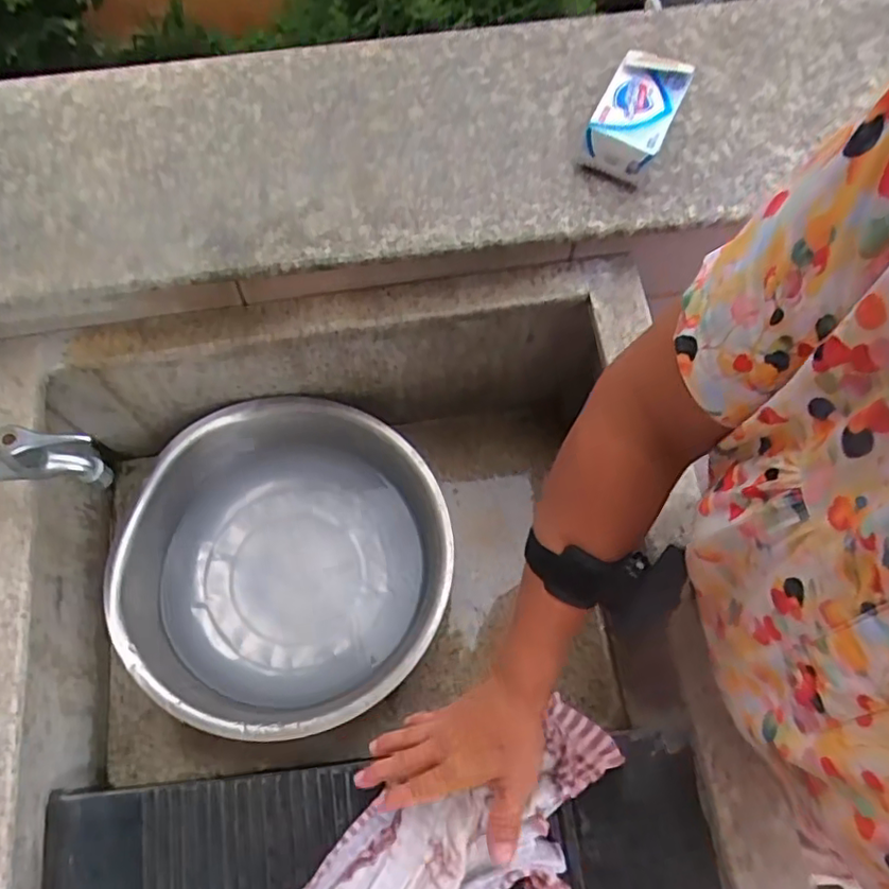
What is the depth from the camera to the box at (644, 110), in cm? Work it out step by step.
Edges: (664, 57), (608, 177)
Actual span across the line of sight ~ 11.3 cm
Apparent span = sqrt((664 - 608)**2 + (177 - 57)**2) = 132 px
Focal length ~ 630 px
Distance from the camera = focal length * actual span / apparent span = 630 * 11.3 / 132 = 53.9 cm
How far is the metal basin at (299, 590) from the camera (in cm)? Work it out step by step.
Edges: (105, 574), (454, 572)
Actual span across the line of sight ~ 36.8 cm
Apparent span = sqrt((454 - 105)**2 + (574 - 572)**2) = 349 px
Distance from the camera = focal length * actual span / apparent span = 630 * 36.8 / 349 = 66.4 cm
